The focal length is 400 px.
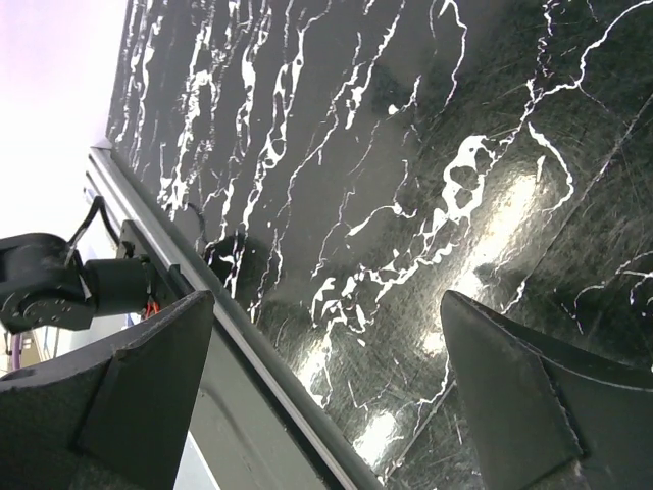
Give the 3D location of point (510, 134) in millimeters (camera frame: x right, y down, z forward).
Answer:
(84, -54, 186)

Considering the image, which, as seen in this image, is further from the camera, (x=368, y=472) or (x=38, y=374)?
(x=368, y=472)

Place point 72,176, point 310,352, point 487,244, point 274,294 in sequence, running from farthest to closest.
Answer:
point 72,176, point 274,294, point 310,352, point 487,244

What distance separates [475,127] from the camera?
197mm

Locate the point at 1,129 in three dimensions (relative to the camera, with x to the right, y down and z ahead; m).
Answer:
(-0.458, -0.167, 0.550)

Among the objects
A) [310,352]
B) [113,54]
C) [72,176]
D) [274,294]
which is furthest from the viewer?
[72,176]

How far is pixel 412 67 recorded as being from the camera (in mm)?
221

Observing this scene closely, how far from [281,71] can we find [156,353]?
25.7 cm

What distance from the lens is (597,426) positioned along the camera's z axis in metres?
0.063

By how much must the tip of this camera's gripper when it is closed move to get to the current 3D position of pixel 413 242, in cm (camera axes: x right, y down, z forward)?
(4.8, -2.3, 7.4)

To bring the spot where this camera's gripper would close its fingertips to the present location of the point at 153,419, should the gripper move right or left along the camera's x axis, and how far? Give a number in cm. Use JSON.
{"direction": "left", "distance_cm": 4.3}

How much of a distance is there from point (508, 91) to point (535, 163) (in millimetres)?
37

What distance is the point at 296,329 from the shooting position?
294 millimetres

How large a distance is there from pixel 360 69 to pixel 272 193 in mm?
113

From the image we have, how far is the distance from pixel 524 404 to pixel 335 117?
0.715 feet

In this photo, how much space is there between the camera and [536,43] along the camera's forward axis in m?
0.177

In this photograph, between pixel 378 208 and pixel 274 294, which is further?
pixel 274 294

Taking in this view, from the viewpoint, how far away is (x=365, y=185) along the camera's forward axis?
24.6 cm

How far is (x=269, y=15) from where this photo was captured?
0.310m

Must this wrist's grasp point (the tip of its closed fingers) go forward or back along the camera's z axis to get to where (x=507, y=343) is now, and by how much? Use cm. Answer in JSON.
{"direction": "back", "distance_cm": 5.4}

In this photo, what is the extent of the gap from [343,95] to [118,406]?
0.741ft

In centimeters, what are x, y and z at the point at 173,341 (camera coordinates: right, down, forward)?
(-4.4, 2.6, 11.2)

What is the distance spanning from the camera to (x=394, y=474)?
0.773 ft

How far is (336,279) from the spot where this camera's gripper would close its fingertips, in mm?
117

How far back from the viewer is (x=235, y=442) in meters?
0.349

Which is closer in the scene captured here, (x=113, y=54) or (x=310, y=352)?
(x=310, y=352)

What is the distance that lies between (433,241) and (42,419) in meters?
0.186
